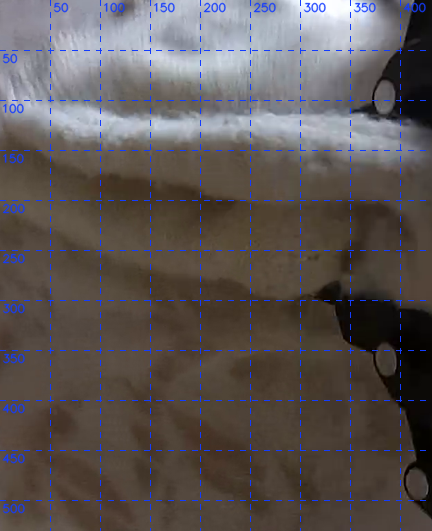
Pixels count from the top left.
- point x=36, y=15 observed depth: 33.4 cm
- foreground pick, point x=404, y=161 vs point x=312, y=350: Point x=404, y=161
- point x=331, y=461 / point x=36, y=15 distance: 42.7 cm
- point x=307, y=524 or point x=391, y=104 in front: Point x=391, y=104
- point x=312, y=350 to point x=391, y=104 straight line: 7.7 cm
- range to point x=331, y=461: 11.5 cm
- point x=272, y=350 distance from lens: 12.9 cm
